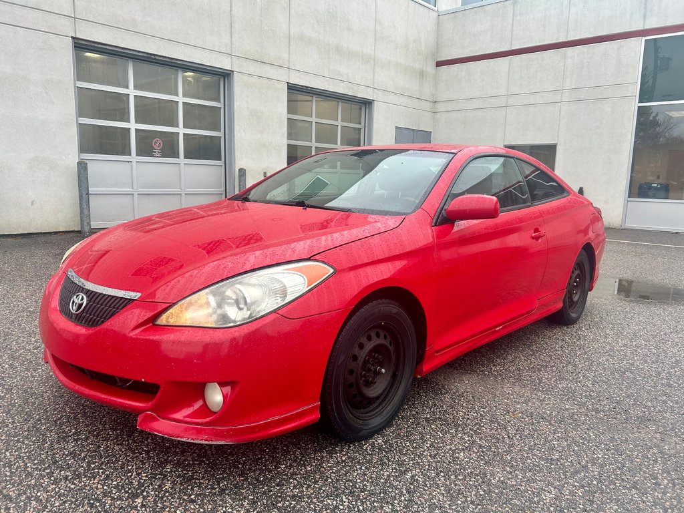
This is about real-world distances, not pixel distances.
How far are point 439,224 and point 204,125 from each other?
888cm

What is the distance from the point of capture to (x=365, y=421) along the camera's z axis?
2.39m

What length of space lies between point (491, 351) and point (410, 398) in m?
1.11

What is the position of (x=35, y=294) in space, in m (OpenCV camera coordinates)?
(-2.95, 0.36, 4.82)

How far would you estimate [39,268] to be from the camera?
5961mm

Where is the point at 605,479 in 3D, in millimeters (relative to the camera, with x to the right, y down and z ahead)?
(1141, 964, 2172)

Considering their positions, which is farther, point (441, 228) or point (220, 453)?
point (441, 228)

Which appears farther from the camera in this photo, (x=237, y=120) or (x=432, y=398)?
(x=237, y=120)

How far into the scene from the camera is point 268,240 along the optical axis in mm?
2266

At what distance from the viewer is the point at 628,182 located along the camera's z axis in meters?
12.9

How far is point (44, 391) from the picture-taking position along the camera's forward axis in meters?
2.78

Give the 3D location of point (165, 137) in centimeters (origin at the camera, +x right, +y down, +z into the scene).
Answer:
(-346, -232, 983)

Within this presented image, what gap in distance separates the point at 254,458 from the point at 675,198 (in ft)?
44.1

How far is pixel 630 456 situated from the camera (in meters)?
2.37

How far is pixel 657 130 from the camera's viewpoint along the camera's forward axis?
12461mm

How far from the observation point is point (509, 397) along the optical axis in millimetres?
2947

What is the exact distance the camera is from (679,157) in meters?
12.2

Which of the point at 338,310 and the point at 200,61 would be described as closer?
the point at 338,310

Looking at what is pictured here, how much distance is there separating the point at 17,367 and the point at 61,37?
23.2 ft

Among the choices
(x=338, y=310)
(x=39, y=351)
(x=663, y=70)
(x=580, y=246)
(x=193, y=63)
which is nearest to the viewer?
(x=338, y=310)

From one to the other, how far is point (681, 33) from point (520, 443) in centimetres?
1346

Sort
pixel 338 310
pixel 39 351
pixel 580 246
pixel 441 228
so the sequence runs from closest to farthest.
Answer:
1. pixel 338 310
2. pixel 441 228
3. pixel 39 351
4. pixel 580 246

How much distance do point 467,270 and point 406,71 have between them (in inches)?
505
